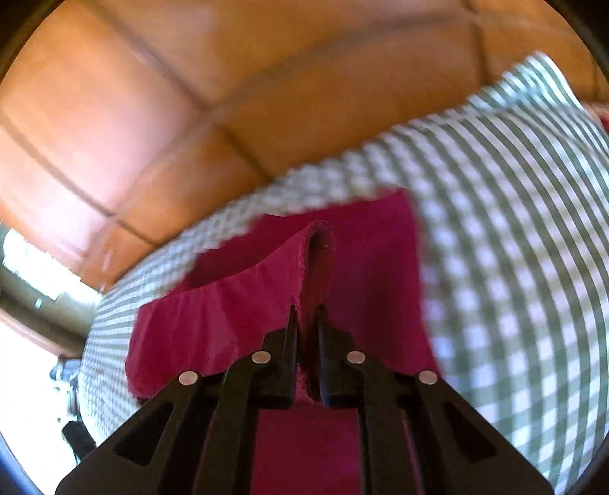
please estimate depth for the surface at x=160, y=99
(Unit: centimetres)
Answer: Estimated at 24.0 cm.
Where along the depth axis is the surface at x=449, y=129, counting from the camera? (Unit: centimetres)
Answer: Estimated at 18.7 cm.
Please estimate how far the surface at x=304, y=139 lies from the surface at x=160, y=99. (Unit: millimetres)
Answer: That's roughly 236 mm.
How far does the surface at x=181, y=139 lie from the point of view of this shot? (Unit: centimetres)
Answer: Close to 30.7 cm.
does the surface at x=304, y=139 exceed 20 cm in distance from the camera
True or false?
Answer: True.
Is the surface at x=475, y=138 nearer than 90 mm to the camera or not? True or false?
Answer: False.
